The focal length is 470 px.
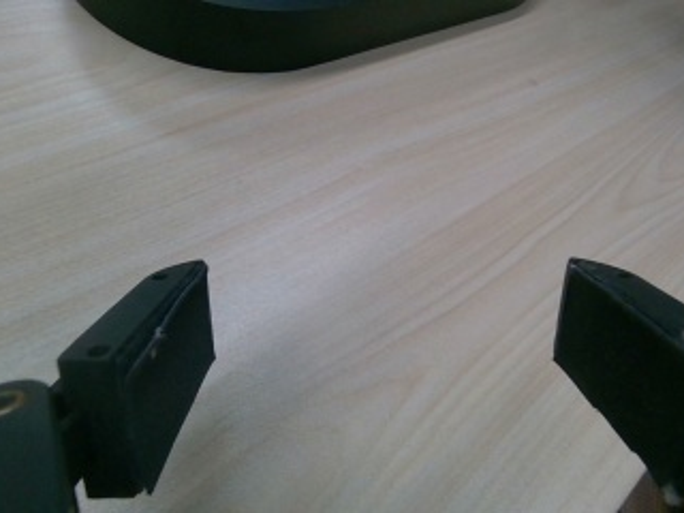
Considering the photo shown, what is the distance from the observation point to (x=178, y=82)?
18.2 cm

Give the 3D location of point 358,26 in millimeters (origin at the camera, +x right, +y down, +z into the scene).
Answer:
(7, -101, 203)

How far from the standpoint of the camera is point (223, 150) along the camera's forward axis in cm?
17.3

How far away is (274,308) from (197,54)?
109mm

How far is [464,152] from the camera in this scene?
20.6 centimetres

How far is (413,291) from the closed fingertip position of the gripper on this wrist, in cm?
5.4

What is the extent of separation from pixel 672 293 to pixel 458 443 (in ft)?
0.414

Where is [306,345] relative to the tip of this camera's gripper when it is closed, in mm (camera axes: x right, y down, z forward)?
(-20, 20, 32)

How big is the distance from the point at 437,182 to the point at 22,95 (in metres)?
0.157

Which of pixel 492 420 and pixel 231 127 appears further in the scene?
pixel 231 127

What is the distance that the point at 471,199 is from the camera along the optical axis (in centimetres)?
19.4

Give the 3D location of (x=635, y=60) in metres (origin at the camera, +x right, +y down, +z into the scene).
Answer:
(0.183, -0.122, 0.288)

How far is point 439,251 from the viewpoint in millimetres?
176

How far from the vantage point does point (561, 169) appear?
21.8cm

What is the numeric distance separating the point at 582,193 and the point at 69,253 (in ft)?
0.688

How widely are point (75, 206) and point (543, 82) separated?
0.764ft

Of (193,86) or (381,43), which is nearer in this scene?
(193,86)

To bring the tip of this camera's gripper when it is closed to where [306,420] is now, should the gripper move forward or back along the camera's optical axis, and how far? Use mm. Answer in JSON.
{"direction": "forward", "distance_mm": 21}

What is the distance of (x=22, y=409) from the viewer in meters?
0.060

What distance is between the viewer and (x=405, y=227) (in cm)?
17.7

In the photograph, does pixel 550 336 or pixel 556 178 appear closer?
pixel 550 336

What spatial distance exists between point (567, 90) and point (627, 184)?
2.48 inches

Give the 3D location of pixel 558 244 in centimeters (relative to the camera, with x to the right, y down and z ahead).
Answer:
(9.1, -0.5, 19.4)

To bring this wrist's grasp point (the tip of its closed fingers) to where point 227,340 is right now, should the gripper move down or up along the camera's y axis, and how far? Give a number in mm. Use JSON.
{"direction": "down", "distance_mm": 18}

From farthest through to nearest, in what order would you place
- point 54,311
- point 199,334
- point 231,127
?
point 231,127, point 54,311, point 199,334

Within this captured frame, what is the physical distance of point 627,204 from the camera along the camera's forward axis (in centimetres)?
21.9

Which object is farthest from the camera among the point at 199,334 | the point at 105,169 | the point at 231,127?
the point at 231,127
